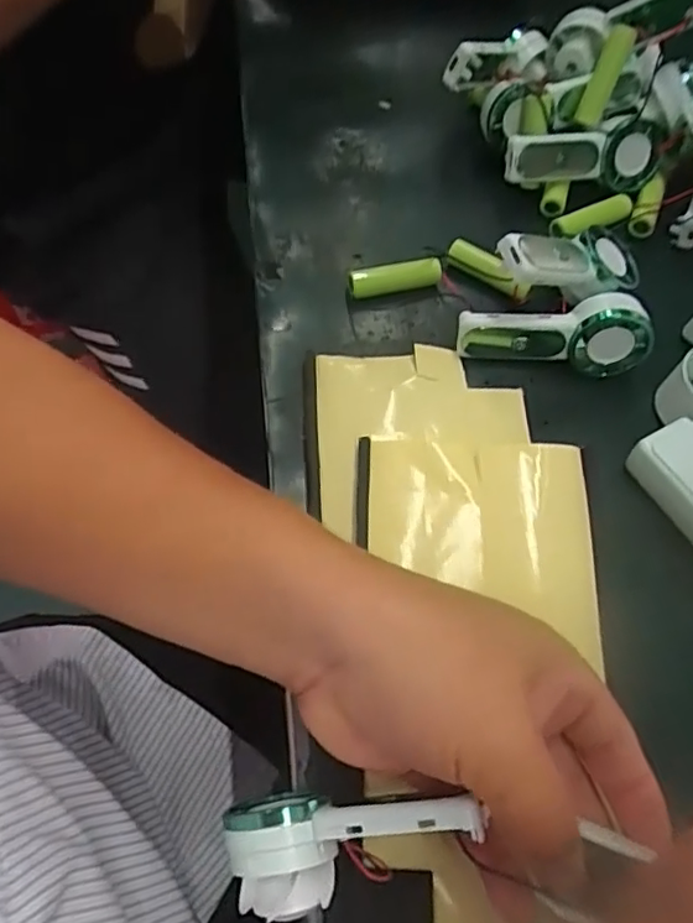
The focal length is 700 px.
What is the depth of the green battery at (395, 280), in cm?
38.0
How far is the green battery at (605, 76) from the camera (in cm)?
40.3
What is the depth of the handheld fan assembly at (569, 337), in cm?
35.6
